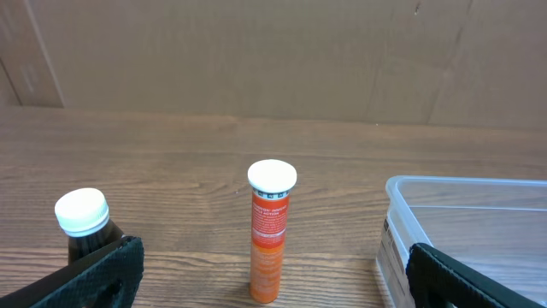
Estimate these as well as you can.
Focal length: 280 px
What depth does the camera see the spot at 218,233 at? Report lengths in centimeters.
32.0 centimeters

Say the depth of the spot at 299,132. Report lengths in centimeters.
56.1 centimeters

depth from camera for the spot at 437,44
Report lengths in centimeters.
54.4 centimeters

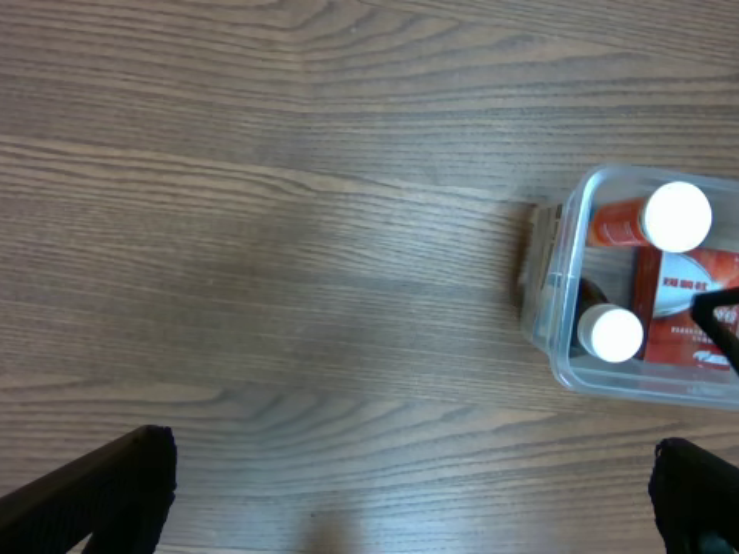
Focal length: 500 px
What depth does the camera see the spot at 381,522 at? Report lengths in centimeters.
38.1 centimeters

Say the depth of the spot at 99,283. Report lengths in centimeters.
36.2 centimeters

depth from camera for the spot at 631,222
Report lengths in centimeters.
24.6 centimeters

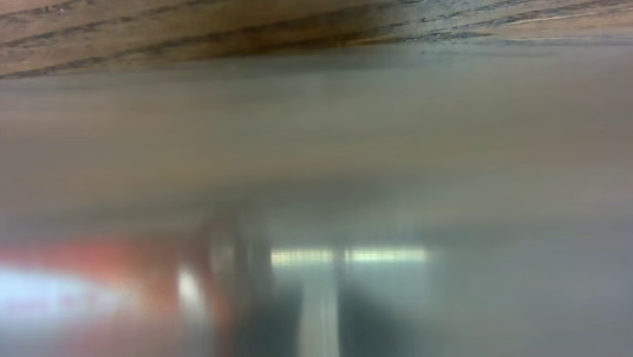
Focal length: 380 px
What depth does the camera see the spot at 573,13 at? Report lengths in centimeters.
9.5 centimeters

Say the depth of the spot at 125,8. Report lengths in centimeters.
9.7 centimeters

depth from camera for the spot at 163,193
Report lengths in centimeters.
11.9 centimeters

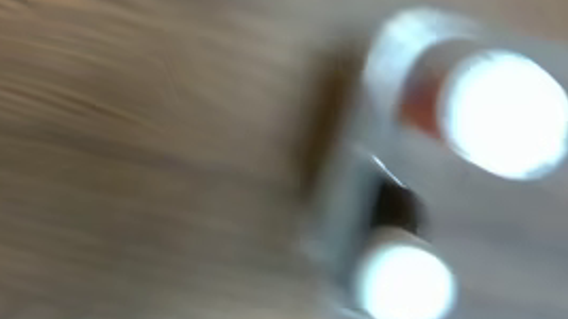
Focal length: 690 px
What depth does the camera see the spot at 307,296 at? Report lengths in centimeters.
36.0 centimeters

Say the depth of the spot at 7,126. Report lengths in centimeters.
33.4 centimeters

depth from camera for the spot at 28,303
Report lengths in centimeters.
34.8 centimeters

